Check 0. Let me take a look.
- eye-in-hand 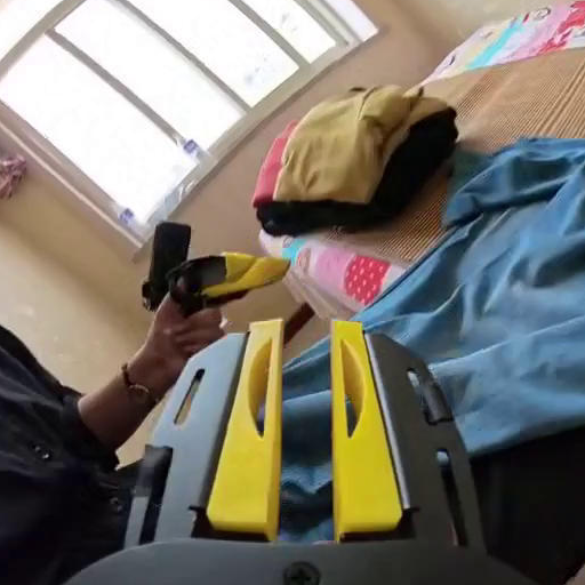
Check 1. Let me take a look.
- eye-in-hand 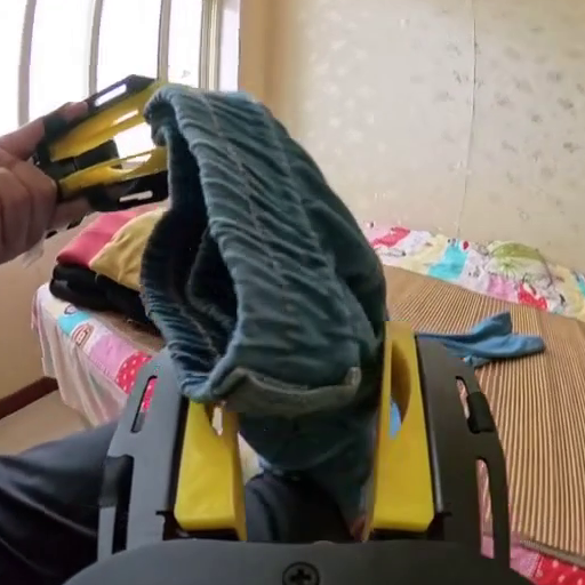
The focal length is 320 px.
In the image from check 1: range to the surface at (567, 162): 125 cm.
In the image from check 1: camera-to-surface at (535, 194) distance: 141 cm.
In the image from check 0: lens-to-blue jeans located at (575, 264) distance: 23 cm.
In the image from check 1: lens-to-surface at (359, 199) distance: 203 cm.
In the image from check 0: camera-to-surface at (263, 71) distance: 166 cm.
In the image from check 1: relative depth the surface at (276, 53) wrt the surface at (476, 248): 47 cm.
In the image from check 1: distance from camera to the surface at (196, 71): 193 cm.
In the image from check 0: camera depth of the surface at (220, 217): 160 cm.
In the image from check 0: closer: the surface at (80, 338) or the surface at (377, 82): The surface at (80, 338).
